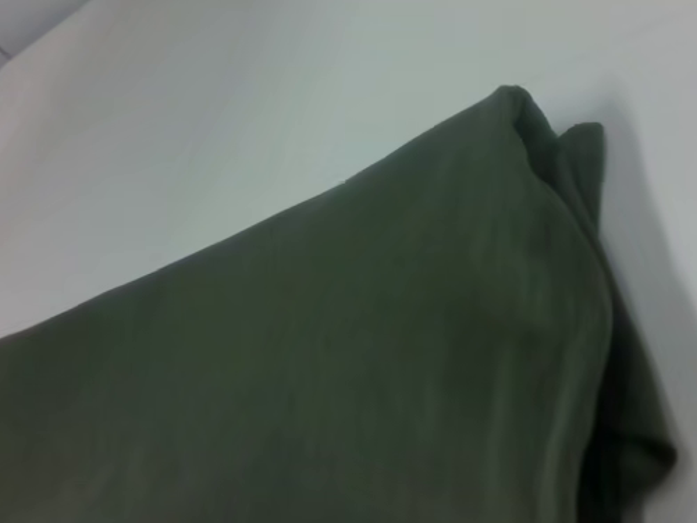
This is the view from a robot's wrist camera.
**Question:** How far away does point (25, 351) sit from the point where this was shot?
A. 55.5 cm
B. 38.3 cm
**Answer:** A. 55.5 cm

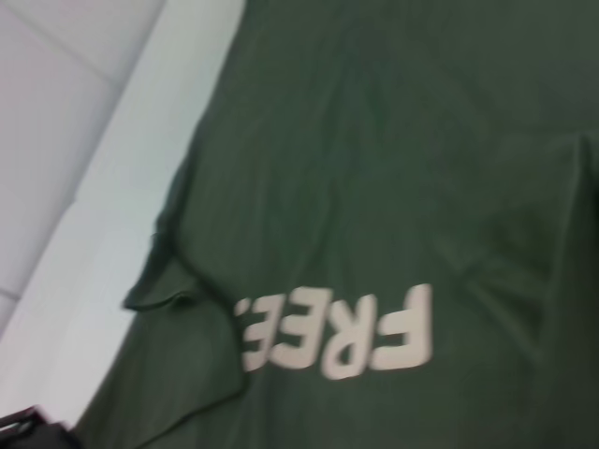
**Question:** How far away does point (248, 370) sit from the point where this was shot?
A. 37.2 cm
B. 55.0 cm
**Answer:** A. 37.2 cm

